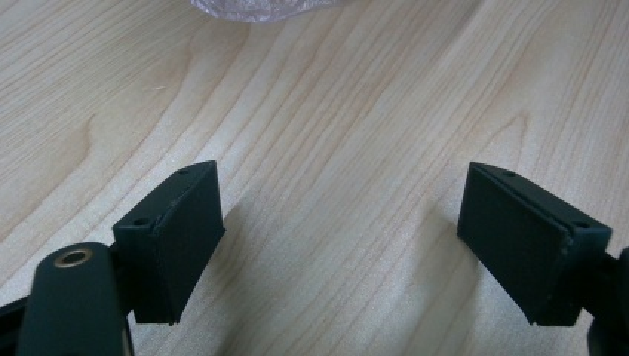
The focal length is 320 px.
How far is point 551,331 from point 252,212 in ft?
0.293

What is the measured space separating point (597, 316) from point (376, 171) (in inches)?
2.65

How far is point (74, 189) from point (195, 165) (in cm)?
5.6

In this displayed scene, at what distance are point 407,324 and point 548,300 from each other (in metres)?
0.038

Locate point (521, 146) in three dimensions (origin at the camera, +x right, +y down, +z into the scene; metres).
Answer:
(0.076, -0.012, 0.117)

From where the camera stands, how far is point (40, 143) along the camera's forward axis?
11.8cm

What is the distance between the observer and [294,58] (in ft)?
0.447

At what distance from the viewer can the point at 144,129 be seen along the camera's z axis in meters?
0.121

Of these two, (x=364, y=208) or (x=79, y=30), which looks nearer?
(x=364, y=208)

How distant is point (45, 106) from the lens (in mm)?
126

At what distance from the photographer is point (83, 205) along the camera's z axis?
10.7 cm

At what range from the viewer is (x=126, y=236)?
60 mm

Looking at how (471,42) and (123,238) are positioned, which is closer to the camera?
(123,238)

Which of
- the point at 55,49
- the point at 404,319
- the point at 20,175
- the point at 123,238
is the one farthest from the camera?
the point at 55,49

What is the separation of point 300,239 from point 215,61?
0.085 metres

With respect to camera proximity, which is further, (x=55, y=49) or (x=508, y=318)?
(x=55, y=49)

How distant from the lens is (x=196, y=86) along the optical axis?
130 millimetres

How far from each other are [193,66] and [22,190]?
2.97 inches

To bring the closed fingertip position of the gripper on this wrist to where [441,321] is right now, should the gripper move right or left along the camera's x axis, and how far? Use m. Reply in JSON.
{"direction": "right", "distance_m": 0.027}

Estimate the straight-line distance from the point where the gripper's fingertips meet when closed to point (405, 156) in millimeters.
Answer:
28

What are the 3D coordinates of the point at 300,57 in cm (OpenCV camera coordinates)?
(-0.6, -5.1, 13.6)

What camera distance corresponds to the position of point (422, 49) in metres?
0.138

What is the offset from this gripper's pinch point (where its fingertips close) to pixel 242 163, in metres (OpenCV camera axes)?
(-0.035, -0.012, 0.001)

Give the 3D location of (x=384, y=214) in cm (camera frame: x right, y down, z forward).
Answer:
(2.3, 1.2, 10.5)

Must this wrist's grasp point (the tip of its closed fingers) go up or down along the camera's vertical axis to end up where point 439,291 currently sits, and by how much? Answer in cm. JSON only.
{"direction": "down", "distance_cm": 2.6}

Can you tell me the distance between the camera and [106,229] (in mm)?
104

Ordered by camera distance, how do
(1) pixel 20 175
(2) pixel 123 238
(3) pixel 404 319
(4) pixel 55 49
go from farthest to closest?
(4) pixel 55 49
(1) pixel 20 175
(3) pixel 404 319
(2) pixel 123 238
